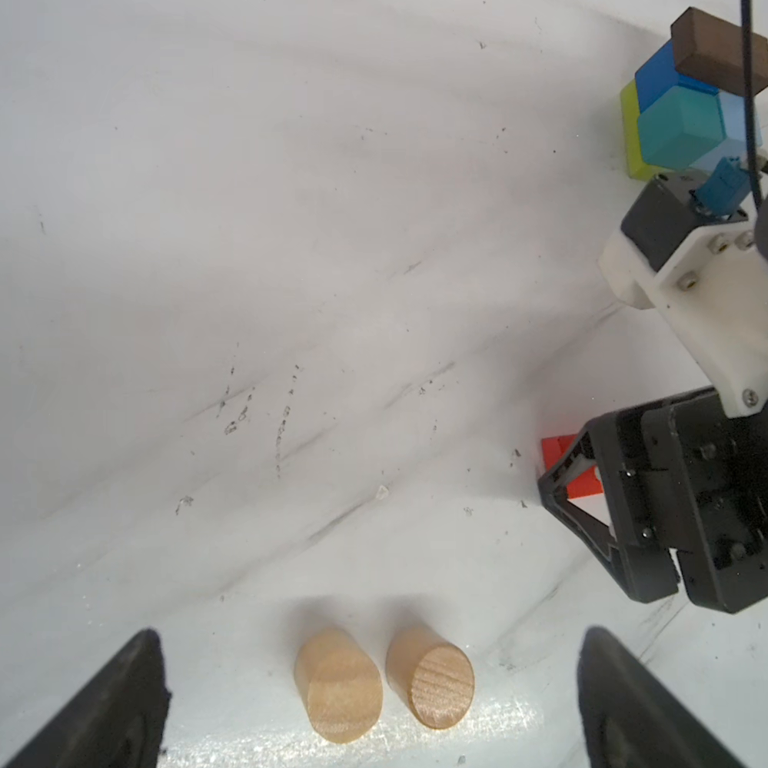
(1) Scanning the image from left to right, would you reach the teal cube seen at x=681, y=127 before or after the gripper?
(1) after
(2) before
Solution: (1) after
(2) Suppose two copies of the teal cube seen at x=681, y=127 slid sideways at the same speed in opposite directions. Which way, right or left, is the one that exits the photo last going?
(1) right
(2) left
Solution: (2) left
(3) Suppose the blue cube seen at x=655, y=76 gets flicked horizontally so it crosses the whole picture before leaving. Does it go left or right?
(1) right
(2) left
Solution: (2) left
